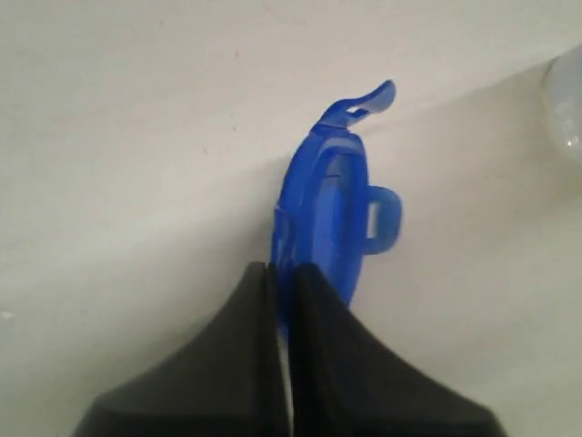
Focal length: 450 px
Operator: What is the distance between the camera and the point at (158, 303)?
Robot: 0.209 meters.
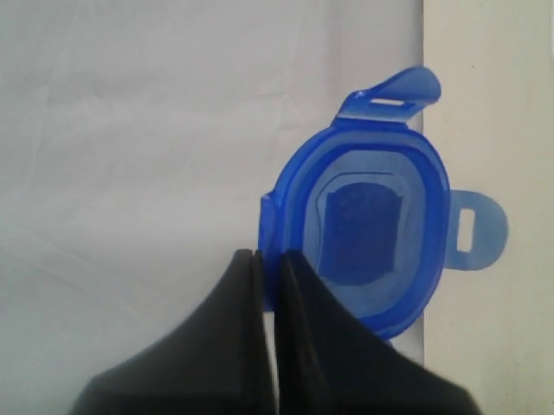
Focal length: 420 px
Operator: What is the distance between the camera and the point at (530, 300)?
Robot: 0.360 meters.
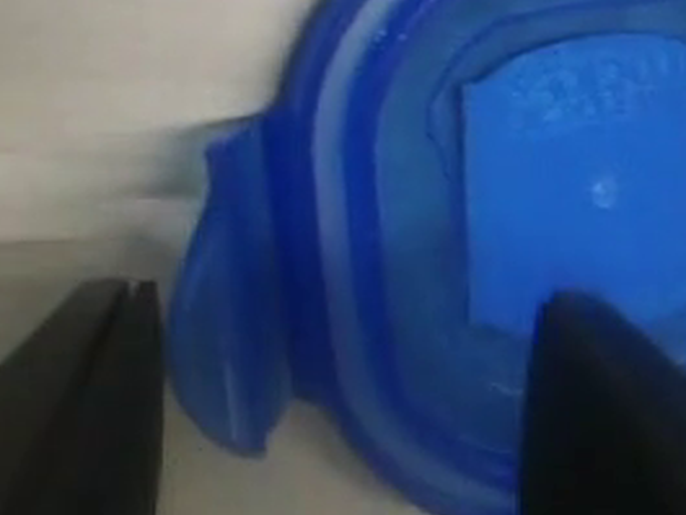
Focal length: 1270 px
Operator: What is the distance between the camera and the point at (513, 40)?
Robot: 0.142 meters.
